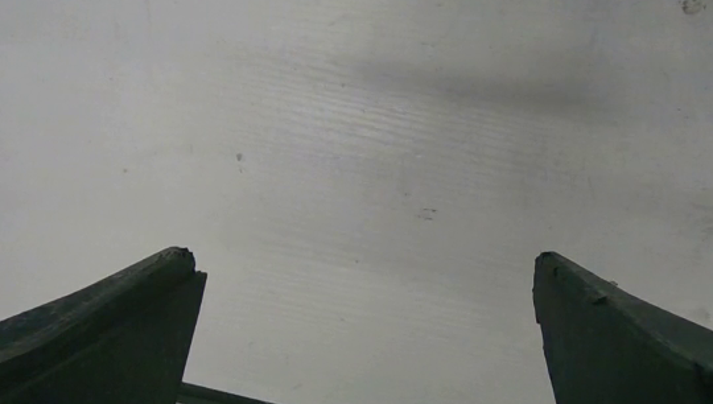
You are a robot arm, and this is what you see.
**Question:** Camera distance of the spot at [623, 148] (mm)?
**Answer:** ~218 millimetres

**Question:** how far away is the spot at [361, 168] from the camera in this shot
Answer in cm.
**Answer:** ~24.7 centimetres

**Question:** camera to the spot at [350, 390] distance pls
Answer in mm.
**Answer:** ~307 millimetres

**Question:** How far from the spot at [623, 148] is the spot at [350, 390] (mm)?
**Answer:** ~185 millimetres

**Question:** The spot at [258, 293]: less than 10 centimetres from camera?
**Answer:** no

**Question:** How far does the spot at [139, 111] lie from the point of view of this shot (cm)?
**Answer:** ~25.9 centimetres

